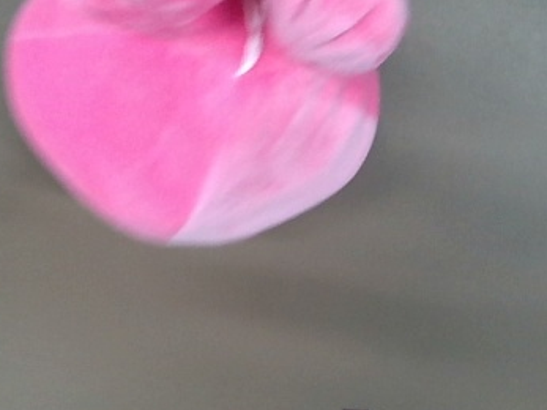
range to the spot at 371,229 (centimetres) ... 41.7
distance camera to the spot at 16,349 (centimetres) ... 41.1
the spot at 297,68 or the spot at 295,199 farther away ... spot at 295,199
